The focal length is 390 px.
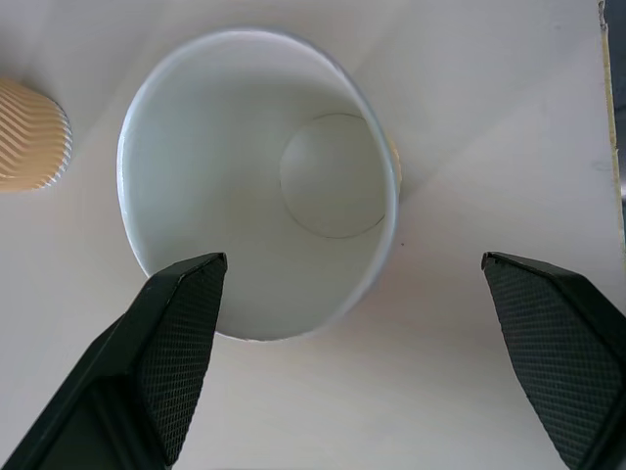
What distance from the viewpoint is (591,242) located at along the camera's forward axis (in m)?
0.153

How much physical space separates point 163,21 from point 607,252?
23.2 cm

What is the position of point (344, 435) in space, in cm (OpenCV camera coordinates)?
(1.5, 9.7, 18.9)

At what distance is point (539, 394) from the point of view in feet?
0.257

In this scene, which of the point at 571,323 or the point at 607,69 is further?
the point at 607,69

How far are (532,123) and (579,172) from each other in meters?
0.027

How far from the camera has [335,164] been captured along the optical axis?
0.172 m

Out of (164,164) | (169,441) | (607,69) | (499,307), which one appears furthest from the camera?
(607,69)

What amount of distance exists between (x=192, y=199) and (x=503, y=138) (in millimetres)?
125

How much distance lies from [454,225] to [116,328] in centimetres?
14.0

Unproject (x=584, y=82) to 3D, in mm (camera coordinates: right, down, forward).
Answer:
(105, -60, 148)

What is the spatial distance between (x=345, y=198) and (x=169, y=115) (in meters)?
0.085

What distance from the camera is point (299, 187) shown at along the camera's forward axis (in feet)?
0.583

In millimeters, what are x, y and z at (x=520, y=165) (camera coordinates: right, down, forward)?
(85, -29, 157)

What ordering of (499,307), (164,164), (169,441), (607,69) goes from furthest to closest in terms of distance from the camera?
1. (607,69)
2. (164,164)
3. (499,307)
4. (169,441)

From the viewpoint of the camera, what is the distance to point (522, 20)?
0.496 feet

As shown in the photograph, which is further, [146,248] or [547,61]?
[547,61]

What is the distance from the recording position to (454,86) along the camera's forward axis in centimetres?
16.1

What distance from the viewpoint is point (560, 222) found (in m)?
0.155

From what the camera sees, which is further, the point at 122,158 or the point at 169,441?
the point at 122,158

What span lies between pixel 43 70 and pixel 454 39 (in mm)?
228

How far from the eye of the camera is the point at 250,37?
0.091 metres

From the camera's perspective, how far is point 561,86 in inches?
5.90
